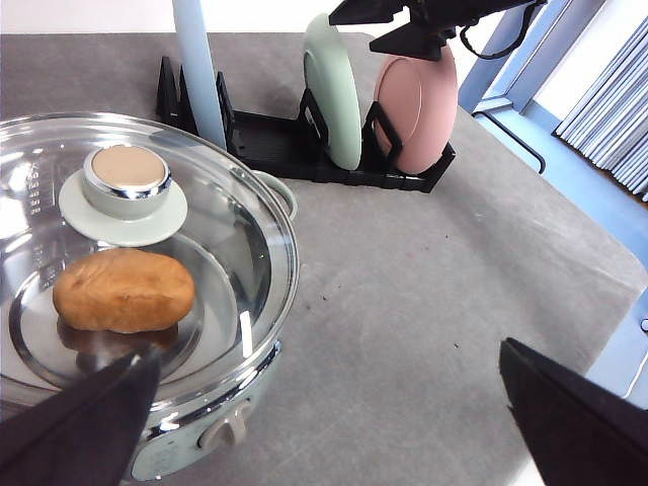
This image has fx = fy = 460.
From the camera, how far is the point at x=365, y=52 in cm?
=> Roughly 104.0 cm
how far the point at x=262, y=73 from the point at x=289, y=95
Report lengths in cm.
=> Roughly 6.7 cm
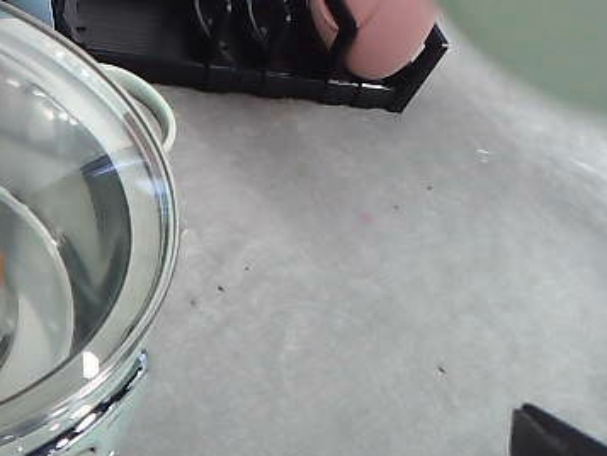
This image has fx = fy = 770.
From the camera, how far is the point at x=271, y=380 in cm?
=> Roughly 47.3 cm
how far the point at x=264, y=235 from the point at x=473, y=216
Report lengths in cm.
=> Roughly 21.5 cm
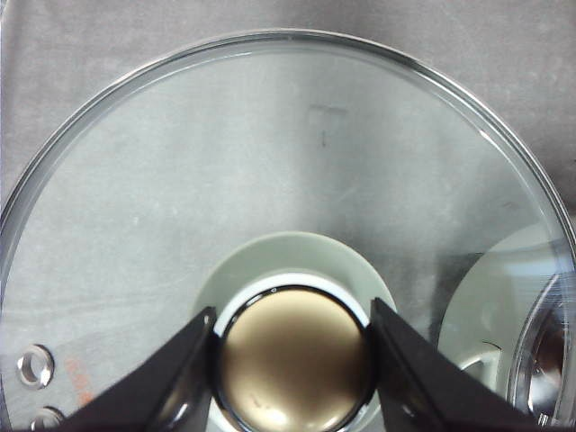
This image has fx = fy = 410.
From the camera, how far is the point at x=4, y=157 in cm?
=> Roughly 39.6 cm
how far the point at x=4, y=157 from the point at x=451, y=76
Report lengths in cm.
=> Roughly 43.9 cm
